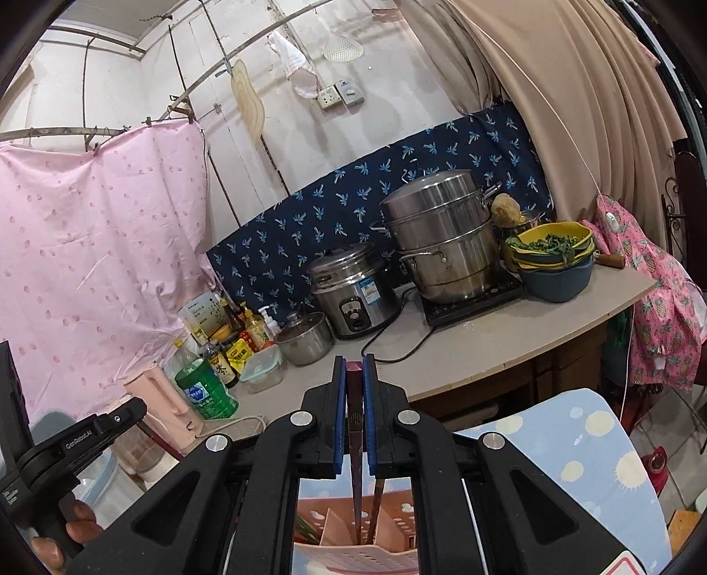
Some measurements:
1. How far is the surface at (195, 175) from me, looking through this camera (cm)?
100.1cm.
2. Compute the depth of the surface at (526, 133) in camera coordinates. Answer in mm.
721mm.
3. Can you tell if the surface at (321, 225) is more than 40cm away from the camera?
Yes.
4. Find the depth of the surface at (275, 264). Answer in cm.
111.3cm.
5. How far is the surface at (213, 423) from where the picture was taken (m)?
0.650m.
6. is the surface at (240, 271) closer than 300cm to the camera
Yes.
